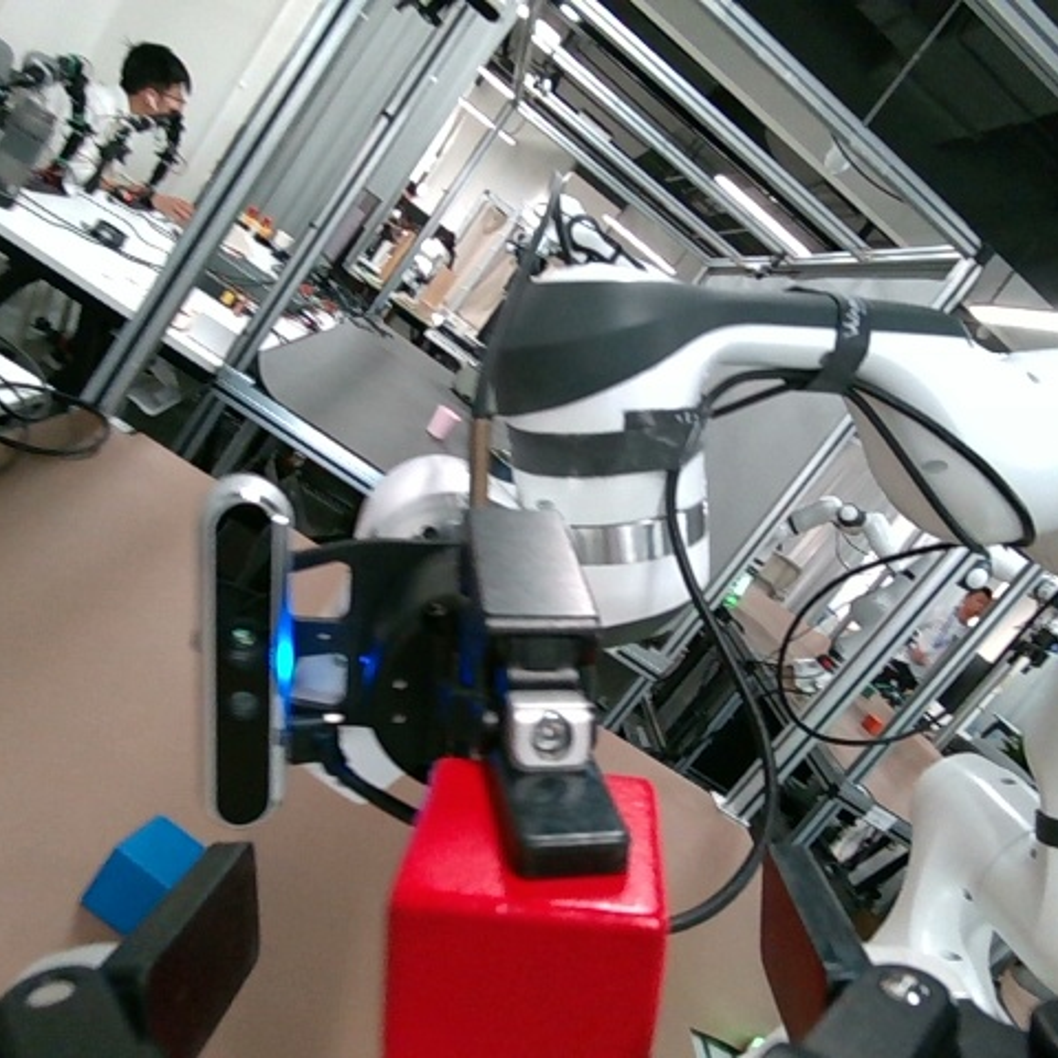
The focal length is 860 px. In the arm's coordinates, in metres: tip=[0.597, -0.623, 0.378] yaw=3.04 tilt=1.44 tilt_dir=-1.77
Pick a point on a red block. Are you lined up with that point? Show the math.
Red block: at (523, 935)
Spot straight below the gripper: (401, 1001)
Error right in the image ≈ 0.015 m
Error up in the image ≈ 0.006 m
Image right, in the arm's axes = (cos(yaw), sin(yaw)) = (cos(3.04), sin(3.04)) = (-0.995, 0.101)
Image up, in the arm's axes = (-sin(yaw), cos(yaw)) = (-0.101, -0.995)
Move = error right × image right + error up × image up = 0.015 × (-0.995, 0.101) + 0.006 × (-0.101, -0.995) = (-0.016, -0.004) m
Goal = tip + move = (0.597, -0.623) + (-0.016, -0.004) = (0.581, -0.627) m
Length of the move = √((-0.016)² + (-0.004)²) = 0.016 m
Lined up (within 0.02 m)? 0.016 < 0.02, so yes
